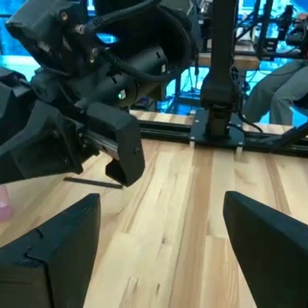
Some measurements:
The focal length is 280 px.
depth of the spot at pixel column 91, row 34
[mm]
196 mm
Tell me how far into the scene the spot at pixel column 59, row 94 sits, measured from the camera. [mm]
214 mm
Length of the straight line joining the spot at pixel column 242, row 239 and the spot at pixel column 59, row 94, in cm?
17.7 cm
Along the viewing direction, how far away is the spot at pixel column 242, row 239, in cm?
9.2 cm
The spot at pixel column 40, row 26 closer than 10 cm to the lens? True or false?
false
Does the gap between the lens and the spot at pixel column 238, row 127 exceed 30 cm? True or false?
true
